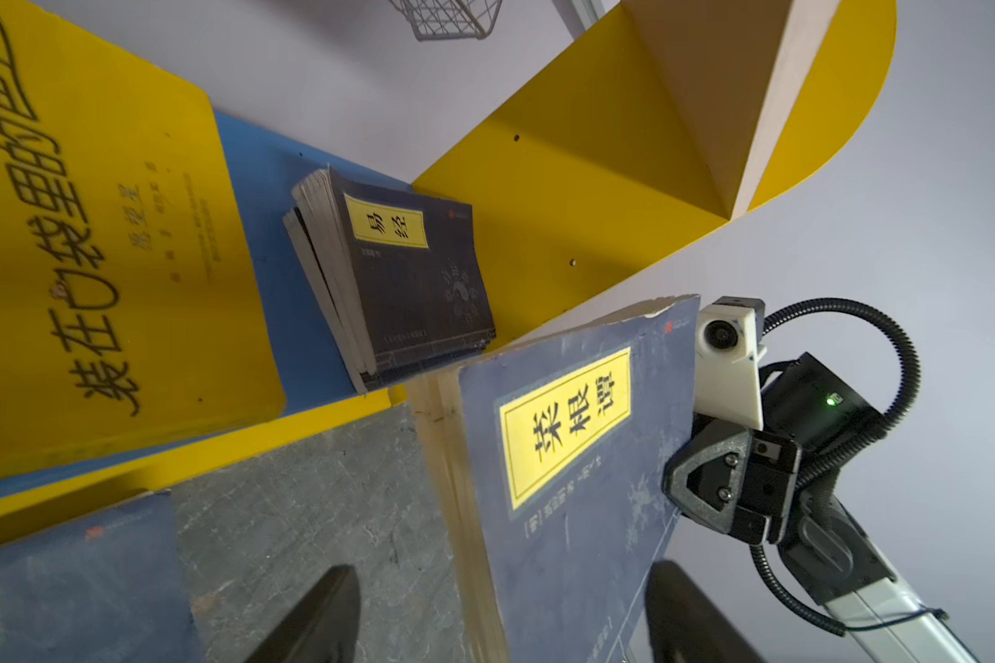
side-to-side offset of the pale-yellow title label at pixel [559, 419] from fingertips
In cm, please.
2.1 right
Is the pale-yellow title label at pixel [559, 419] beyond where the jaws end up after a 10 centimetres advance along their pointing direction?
No.
